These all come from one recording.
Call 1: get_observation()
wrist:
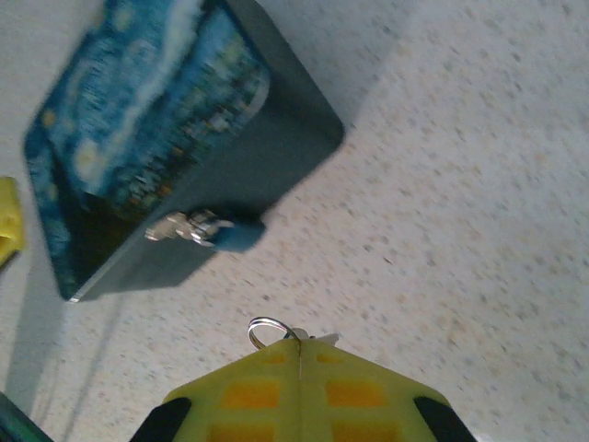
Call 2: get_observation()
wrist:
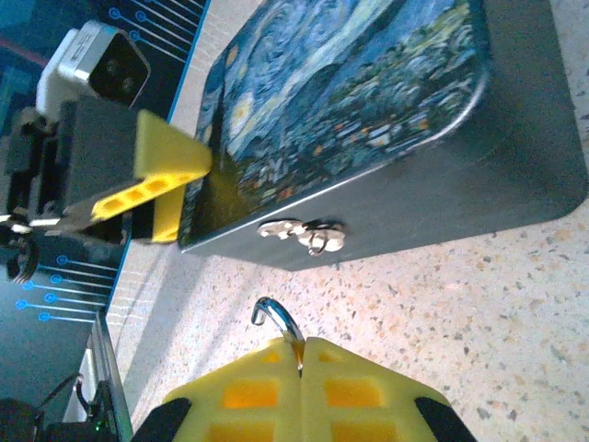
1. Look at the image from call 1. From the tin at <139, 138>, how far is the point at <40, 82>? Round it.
About 34 centimetres
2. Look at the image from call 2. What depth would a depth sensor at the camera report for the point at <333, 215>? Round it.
About 13 centimetres
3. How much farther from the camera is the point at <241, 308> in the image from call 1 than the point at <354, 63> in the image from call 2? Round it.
11 centimetres
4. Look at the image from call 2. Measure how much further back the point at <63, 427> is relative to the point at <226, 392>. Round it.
About 34 centimetres
